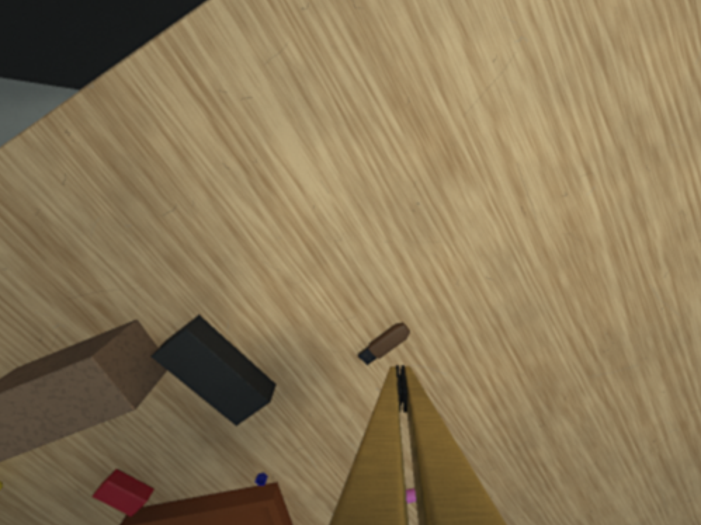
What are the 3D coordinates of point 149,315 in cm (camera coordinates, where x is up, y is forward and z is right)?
(-3.7, 27.3, -14.8)

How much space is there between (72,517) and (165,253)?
0.289 m

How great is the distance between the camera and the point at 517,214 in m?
0.231

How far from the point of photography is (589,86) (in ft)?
0.646

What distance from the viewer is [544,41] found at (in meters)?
0.189

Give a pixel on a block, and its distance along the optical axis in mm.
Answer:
(124,492), 324 mm

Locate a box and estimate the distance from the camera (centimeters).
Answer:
[215, 371], 26.4 centimeters

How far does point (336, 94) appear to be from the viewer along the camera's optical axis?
0.681 feet

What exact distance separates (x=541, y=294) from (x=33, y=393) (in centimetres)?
36.2

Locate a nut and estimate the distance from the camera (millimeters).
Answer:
[260, 479], 334 millimeters

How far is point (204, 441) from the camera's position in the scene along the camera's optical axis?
31.9cm

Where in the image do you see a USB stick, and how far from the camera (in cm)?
[384, 343], 26.6 cm

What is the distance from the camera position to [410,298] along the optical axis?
0.260 meters

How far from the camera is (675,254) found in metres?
0.238

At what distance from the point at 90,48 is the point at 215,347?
0.897 metres

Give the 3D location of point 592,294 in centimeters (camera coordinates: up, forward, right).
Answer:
(-2.4, 25.3, 20.0)

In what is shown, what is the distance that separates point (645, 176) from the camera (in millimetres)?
217
